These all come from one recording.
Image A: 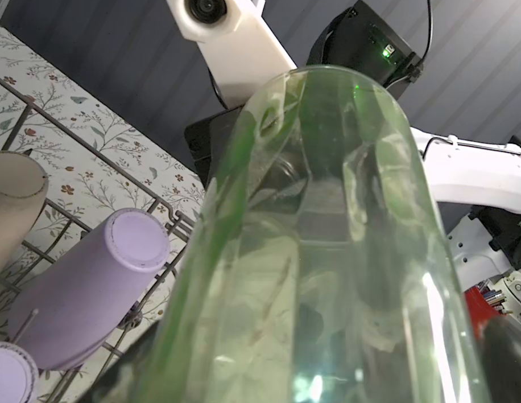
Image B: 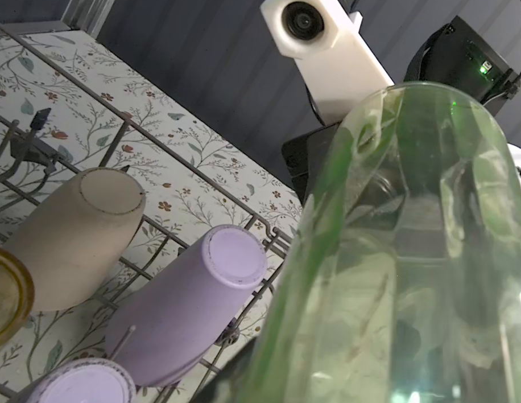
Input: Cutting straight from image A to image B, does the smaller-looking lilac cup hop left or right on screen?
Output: right
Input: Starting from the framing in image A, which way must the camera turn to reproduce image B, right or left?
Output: left
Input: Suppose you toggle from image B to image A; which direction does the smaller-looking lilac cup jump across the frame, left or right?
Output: left
